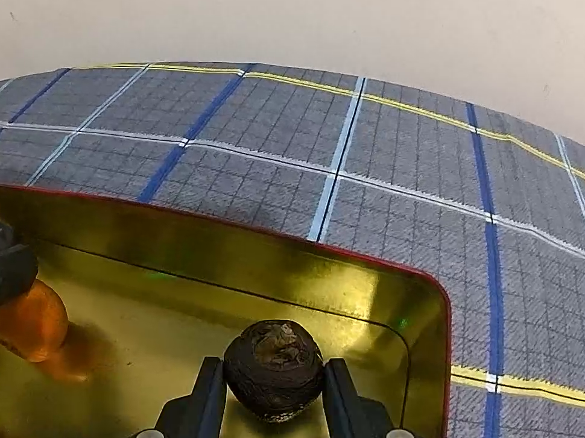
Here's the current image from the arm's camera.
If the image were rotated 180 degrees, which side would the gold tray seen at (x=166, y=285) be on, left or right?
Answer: right
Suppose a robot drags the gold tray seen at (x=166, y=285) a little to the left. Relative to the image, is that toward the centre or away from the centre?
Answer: away from the centre
